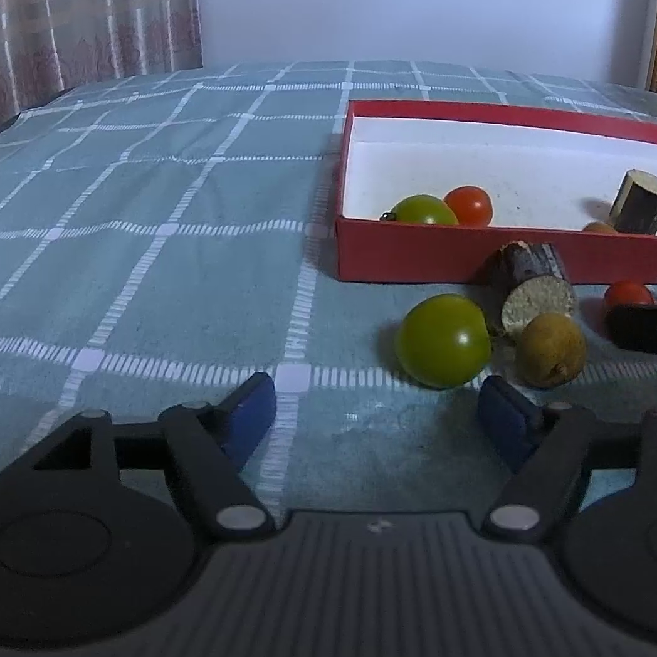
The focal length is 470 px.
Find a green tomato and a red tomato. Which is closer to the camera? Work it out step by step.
Green tomato: at (442, 342), depth: about 15.6 cm
Red tomato: at (623, 291), depth: about 18.8 cm
Comparison: 15.6 < 18.8
Closer to the camera: green tomato
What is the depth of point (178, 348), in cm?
17.9
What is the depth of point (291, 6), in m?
1.08
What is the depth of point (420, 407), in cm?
16.0
